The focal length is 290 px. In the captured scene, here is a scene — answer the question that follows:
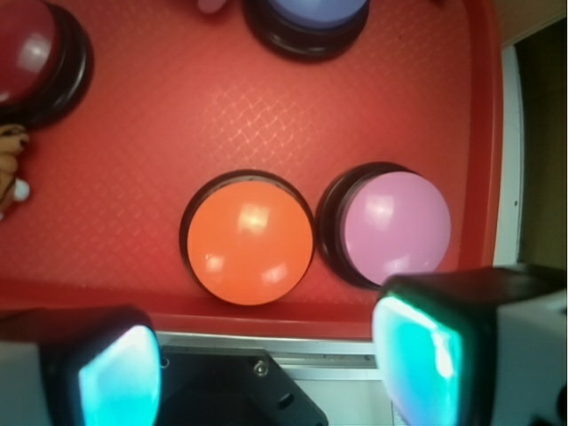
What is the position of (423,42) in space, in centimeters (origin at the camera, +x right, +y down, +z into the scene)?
(11.7, -13.3, 21.1)

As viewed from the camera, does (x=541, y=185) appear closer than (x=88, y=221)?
No

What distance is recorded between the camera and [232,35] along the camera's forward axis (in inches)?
7.66

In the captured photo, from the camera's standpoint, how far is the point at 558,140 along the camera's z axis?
0.21 m

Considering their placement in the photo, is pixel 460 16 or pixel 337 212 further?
pixel 460 16

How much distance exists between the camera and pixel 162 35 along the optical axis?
190 millimetres

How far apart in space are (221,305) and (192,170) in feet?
0.30

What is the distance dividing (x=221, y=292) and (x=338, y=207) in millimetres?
86

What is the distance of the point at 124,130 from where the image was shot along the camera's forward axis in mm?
188

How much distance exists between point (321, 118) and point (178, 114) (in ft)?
0.32

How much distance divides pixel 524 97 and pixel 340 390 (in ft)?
0.92

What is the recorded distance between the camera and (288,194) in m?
0.17

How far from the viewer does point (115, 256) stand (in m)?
0.19

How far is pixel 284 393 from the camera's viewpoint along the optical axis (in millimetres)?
184

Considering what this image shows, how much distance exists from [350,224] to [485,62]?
0.579 feet

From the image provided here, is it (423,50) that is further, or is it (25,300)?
(423,50)

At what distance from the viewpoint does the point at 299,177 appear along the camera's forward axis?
202 millimetres

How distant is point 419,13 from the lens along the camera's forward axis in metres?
0.21

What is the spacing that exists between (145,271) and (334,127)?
162 mm

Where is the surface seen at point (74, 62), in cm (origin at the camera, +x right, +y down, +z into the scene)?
(-12.1, -9.6, 17.0)

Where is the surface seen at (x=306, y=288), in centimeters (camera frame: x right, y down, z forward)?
(2.6, 5.0, 20.5)
